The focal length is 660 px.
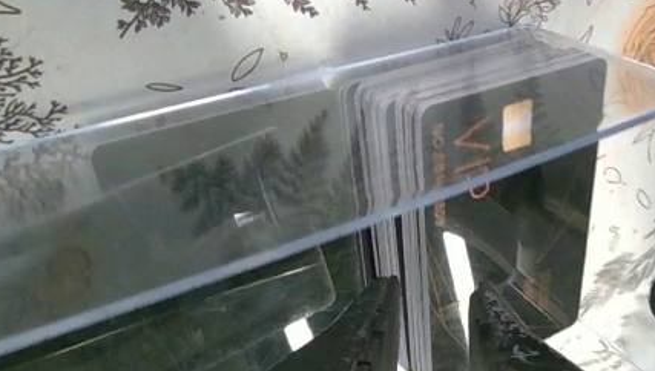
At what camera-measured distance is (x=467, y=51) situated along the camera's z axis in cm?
16.6

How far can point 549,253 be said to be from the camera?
174 mm

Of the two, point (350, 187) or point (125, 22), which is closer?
point (125, 22)

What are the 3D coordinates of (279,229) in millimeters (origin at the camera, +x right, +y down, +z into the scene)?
(-11, 11, 166)

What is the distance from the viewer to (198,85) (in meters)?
0.148

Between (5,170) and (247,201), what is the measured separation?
1.91 inches

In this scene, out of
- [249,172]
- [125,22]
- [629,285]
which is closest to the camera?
[125,22]

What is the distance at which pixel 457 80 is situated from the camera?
0.152 metres

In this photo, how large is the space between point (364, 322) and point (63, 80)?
0.075 metres

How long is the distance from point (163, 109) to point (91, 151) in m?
0.016

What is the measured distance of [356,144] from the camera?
159 millimetres

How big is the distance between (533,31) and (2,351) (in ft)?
0.481

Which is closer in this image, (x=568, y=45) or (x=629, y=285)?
(x=568, y=45)

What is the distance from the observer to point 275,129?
15.5cm

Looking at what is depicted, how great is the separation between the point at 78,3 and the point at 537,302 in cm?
13.4

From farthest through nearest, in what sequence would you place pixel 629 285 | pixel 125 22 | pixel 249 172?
pixel 629 285 → pixel 249 172 → pixel 125 22

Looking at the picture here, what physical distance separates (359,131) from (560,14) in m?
0.071

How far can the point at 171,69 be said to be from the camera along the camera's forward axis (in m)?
0.144

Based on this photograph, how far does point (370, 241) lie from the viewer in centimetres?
17.0

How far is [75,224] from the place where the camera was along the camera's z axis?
14.8cm

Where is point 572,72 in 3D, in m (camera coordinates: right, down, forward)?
(0.059, -0.027, 0.153)

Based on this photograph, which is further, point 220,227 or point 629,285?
point 629,285

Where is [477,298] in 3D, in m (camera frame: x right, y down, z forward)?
(0.029, 0.022, 0.124)
